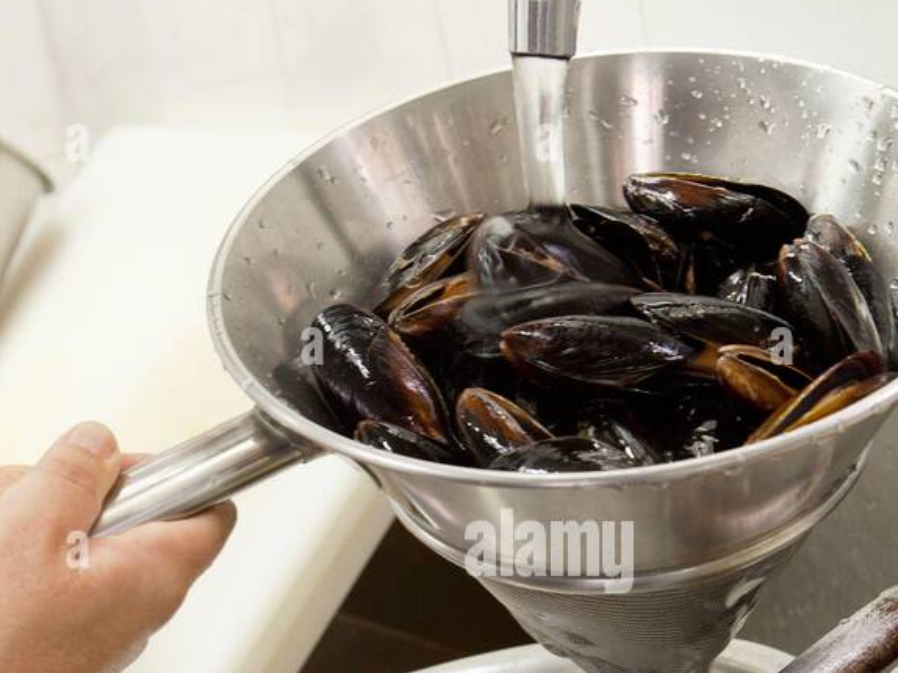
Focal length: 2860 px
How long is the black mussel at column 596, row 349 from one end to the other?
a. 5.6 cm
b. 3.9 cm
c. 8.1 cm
a
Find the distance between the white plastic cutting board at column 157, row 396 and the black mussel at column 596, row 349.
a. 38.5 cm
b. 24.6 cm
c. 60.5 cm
c
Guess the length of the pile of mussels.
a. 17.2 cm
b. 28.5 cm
a
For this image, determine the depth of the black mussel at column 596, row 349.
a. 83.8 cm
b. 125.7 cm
a
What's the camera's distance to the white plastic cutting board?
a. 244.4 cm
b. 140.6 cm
b
